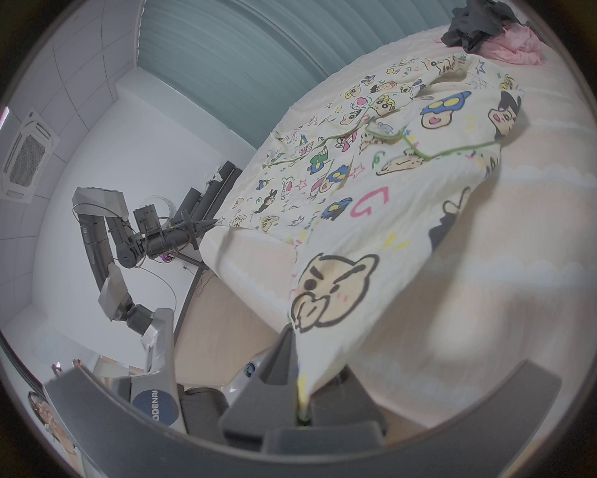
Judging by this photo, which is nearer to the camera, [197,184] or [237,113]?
[237,113]

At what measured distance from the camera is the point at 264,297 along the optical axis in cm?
20.3

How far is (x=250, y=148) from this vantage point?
2301 mm

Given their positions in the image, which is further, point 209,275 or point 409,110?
point 209,275

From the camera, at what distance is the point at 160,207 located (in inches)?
70.80

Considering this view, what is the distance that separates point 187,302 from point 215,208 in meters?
1.492

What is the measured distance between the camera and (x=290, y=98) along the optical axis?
55.15 inches

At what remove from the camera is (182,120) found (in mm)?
1632

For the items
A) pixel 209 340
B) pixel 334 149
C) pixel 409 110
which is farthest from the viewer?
pixel 209 340

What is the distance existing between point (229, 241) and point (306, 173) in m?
0.270

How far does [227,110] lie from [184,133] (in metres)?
0.687

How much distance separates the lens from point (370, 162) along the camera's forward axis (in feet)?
0.517

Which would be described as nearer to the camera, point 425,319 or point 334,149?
point 425,319

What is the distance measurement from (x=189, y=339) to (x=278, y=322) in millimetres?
2125

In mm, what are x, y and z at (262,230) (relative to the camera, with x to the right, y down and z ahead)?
(-61, -15, 273)

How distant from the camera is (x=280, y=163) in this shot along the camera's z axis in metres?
0.362

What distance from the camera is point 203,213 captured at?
2.040 m

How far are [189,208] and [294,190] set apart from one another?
7.491 feet

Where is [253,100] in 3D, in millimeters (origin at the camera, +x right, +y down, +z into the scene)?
(-539, -1660, 1523)

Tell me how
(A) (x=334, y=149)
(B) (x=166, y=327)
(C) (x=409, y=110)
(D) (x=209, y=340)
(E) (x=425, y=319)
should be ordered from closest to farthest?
(E) (x=425, y=319) → (C) (x=409, y=110) → (A) (x=334, y=149) → (B) (x=166, y=327) → (D) (x=209, y=340)

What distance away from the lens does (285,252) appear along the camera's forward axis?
0.203m

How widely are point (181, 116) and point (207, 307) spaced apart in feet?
8.409

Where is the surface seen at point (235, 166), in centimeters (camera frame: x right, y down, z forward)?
(-95.9, -110.2, 222.1)
